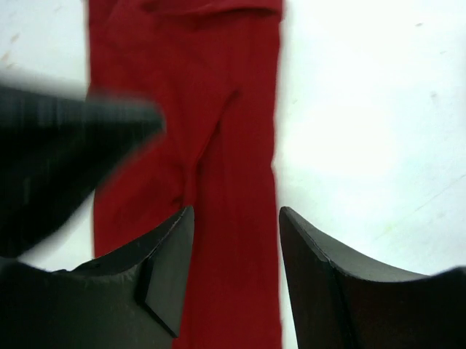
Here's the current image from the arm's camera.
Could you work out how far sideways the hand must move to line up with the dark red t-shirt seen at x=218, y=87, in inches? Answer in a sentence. Lining my fingers up with the dark red t-shirt seen at x=218, y=87 takes a sideways move of 0.9 in to the left.
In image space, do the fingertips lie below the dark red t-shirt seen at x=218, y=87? Yes.
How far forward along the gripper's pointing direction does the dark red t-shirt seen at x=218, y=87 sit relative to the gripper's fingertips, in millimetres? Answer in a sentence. Looking down the gripper's axis, the fingertips are behind the dark red t-shirt seen at x=218, y=87 by 208 mm.
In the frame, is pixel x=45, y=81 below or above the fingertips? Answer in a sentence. In the frame, pixel x=45, y=81 is above the fingertips.
